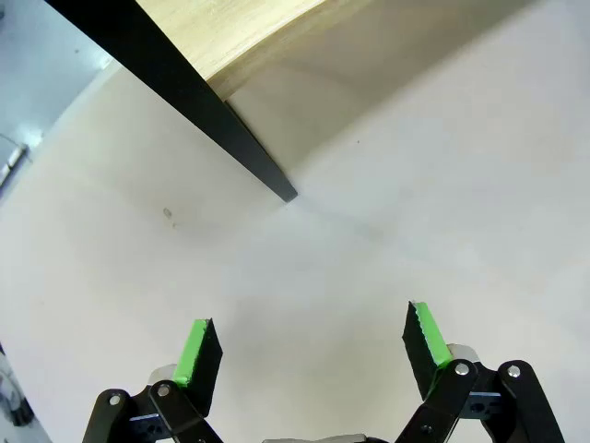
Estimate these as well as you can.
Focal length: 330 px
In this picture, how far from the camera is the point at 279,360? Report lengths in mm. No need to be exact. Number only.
233
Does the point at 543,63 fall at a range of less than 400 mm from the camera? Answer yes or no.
Yes.
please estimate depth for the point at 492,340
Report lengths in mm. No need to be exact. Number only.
212
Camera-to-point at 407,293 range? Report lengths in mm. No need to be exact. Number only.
226
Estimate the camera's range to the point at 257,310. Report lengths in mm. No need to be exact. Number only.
239
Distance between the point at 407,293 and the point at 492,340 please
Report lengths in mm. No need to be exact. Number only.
80
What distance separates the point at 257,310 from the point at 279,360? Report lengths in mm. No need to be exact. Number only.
41
